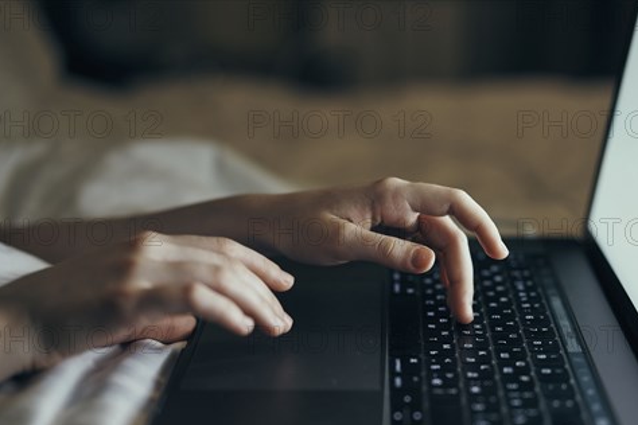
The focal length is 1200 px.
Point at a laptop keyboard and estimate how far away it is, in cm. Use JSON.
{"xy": [491, 362], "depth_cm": 67.8}
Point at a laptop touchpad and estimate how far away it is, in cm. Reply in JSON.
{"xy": [310, 342], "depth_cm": 71.4}
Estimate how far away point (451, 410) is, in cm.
62.6
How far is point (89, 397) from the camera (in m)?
0.659
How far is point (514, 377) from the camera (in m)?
0.659
